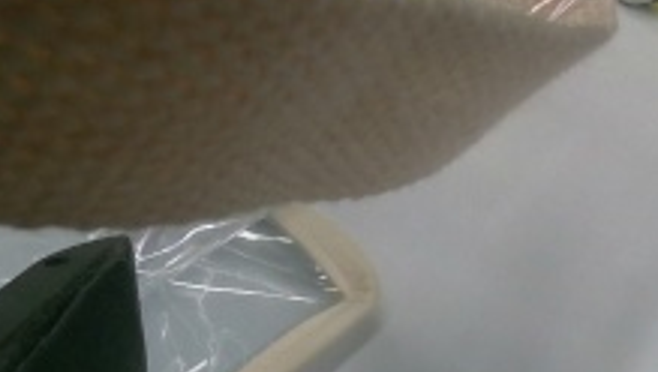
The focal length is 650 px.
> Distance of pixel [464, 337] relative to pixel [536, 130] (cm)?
About 10.3 cm
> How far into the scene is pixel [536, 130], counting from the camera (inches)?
About 9.6 in
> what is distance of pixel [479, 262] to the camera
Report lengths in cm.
About 19.3 cm
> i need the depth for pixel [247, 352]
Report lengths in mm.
About 156 mm
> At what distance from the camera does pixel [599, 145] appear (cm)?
About 24.3 cm
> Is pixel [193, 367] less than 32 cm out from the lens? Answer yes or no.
Yes
